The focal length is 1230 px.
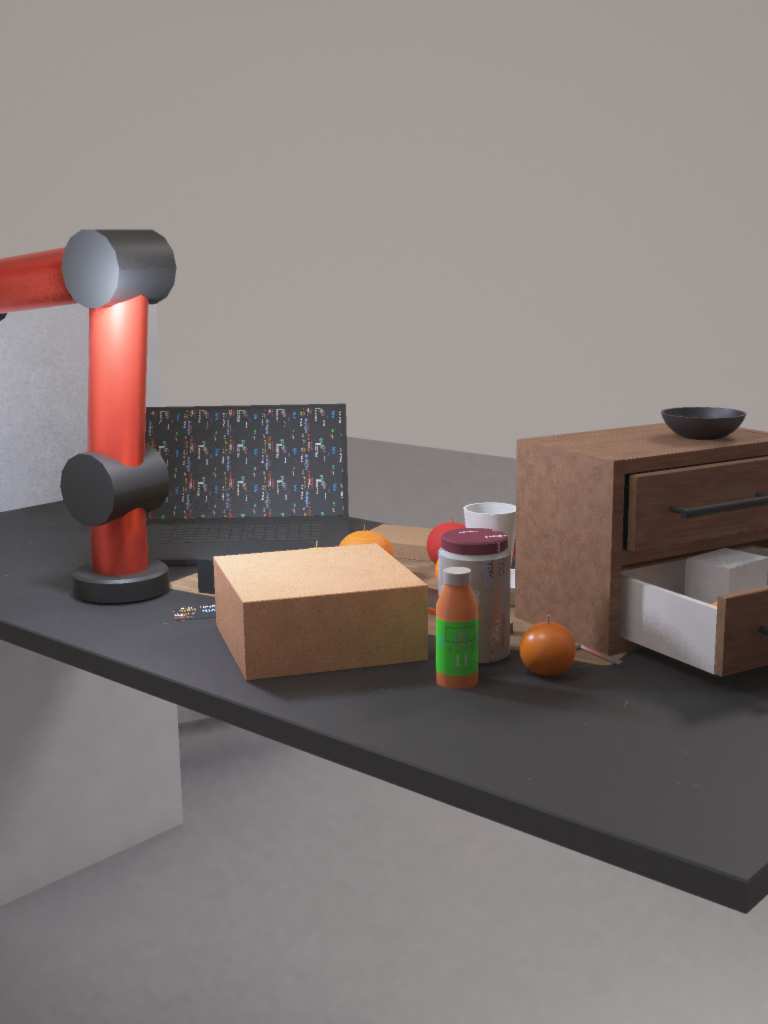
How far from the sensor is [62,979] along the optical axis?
2.148 meters

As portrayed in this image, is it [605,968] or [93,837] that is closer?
[605,968]

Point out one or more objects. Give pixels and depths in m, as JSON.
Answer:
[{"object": "laptop", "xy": [248, 477], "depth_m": 2.130}, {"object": "bottle", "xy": [457, 631], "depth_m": 1.338}]

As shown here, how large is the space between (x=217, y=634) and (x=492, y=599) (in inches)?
14.53

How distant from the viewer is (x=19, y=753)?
237.4 cm

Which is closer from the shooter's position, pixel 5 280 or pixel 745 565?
pixel 745 565

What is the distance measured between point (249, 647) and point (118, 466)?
0.407m

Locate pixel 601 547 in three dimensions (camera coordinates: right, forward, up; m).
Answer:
(0.254, 1.434, -0.042)

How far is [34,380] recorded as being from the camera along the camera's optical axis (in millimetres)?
2288

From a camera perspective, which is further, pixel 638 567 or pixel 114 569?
pixel 114 569

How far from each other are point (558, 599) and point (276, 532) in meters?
0.652

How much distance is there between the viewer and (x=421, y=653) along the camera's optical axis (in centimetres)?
143.6

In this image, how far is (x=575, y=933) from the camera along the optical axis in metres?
2.272

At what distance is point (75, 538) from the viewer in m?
2.062

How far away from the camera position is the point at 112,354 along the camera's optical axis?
63.68 inches

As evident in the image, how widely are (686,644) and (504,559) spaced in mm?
223

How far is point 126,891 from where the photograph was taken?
2.437m

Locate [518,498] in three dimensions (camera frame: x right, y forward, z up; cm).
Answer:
(17.2, 156.5, 1.7)
